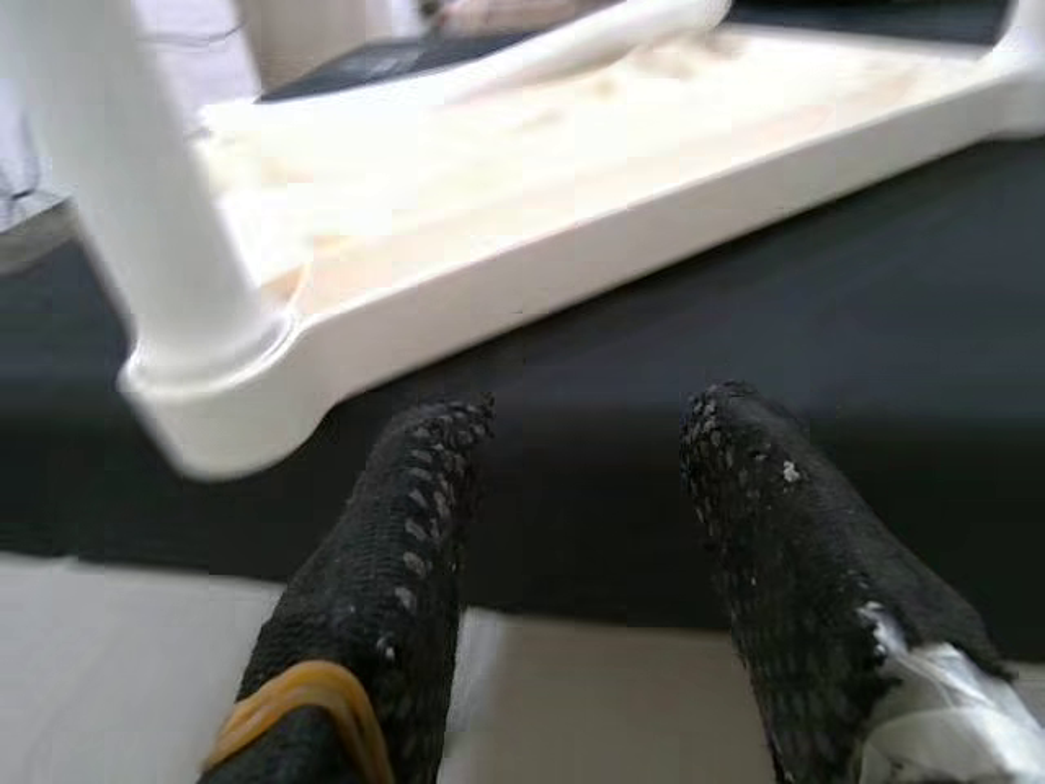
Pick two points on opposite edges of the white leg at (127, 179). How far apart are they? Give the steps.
True span: about 3.0 cm
Opposite edges: (75, 202), (189, 153)
Span in the image = sqrt((189 - 75)^2 + (202 - 153)^2) = 124 px
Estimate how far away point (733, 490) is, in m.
0.082
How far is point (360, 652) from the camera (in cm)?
5.7
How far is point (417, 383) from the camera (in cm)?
20.9
